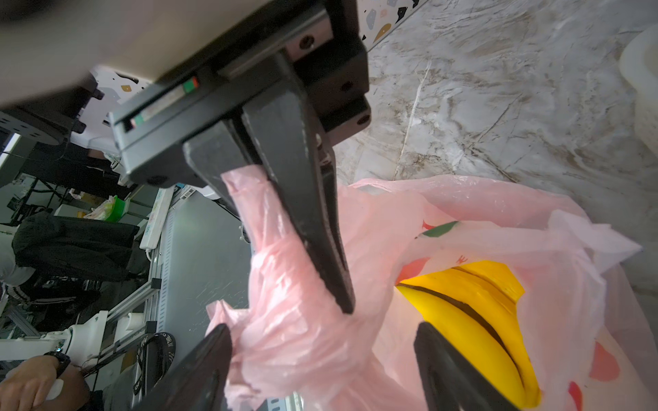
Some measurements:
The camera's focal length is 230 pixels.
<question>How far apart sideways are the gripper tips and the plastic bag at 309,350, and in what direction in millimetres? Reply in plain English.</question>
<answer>In the left-right direction, the plastic bag at 309,350 is displaced from the claw by 5mm left.</answer>
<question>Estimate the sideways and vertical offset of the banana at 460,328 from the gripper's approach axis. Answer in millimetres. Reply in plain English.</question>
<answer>The in-plane displacement from the gripper axis to the banana at 460,328 amounts to 138mm right and 124mm down.</answer>
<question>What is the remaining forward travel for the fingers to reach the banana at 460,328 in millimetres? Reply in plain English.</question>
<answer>Moving straight along its axis, the tool tip reaches the level of the banana at 460,328 after 96mm.</answer>
